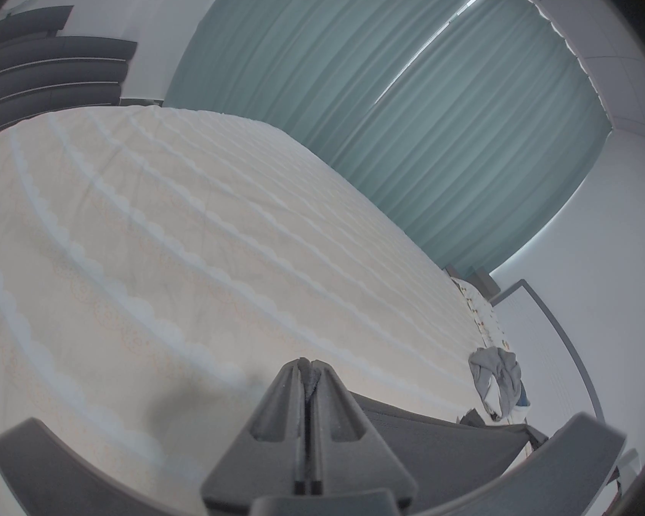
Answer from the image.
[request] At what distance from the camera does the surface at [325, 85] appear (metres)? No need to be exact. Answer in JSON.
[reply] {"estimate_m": 1.11}
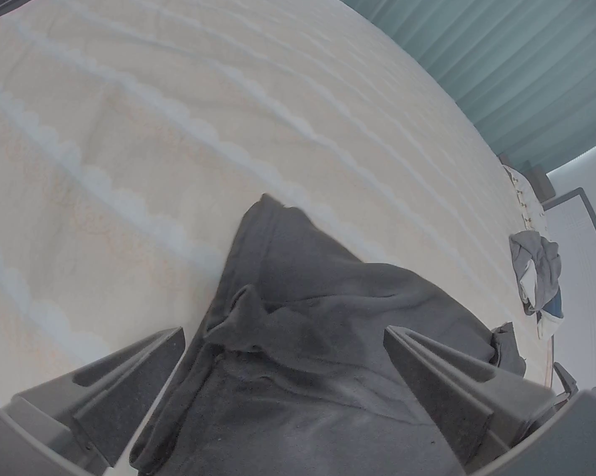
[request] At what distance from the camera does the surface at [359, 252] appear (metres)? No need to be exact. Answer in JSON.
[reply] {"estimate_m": 0.18}
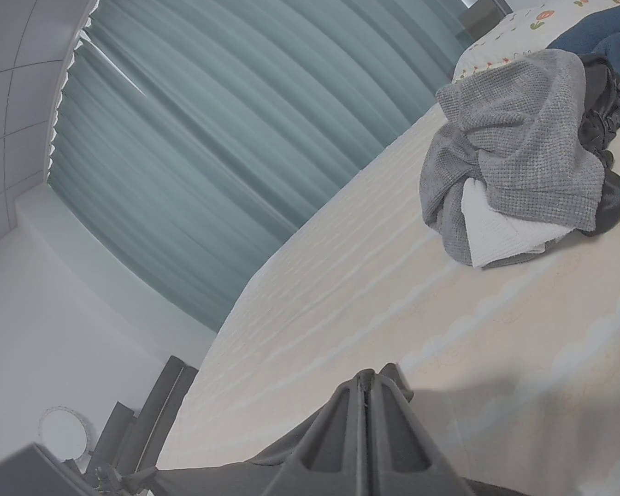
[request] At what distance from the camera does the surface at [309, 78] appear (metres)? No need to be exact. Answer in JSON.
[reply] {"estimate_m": 1.19}
